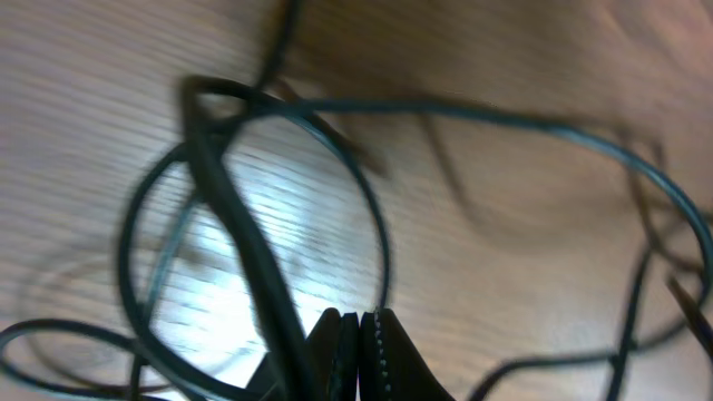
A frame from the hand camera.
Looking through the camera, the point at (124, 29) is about 114mm away.
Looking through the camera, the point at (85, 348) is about 160mm away.
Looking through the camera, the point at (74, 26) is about 112mm away.
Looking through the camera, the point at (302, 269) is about 158mm away.
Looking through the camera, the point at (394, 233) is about 156mm away.
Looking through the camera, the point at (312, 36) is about 121mm away.
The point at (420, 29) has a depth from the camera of 125mm.
